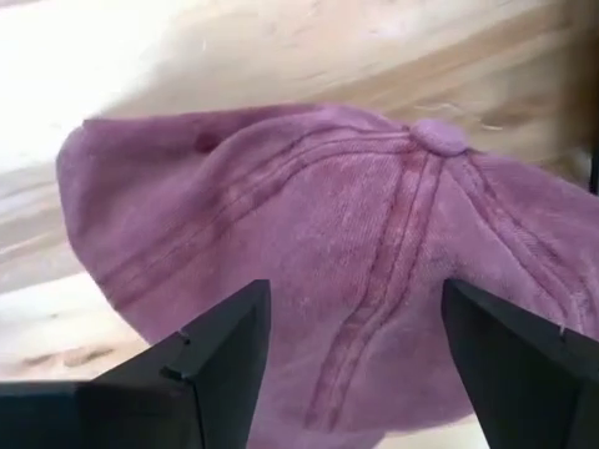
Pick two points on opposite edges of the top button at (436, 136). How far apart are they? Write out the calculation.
Real size ≈ 1.7 cm
Edge pixels: (413, 126), (464, 149)
Size in the image = √((464 − 413)² + (149 − 126)²) = 56 px
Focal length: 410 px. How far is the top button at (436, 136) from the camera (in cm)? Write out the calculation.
Depth = focal length × real size / size in the image = 410 × 1.7 / 56 = 12.4 cm
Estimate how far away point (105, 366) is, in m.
0.224
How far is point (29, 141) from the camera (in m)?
0.154
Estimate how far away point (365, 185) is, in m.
0.123
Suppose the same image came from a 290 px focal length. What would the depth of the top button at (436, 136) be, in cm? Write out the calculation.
Depth = focal length × real size / size in the image = 290 × 1.7 / 56 = 8.8 cm
